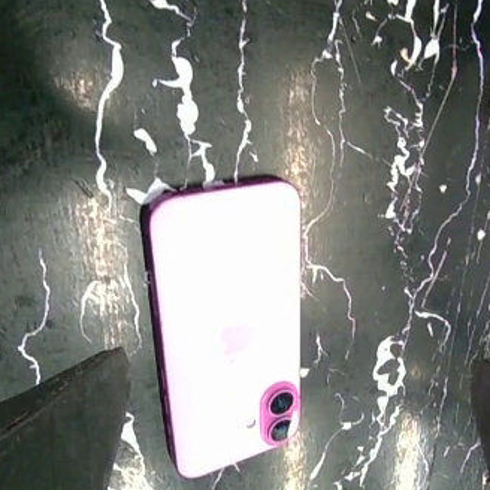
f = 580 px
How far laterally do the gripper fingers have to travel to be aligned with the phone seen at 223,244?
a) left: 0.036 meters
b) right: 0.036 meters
a
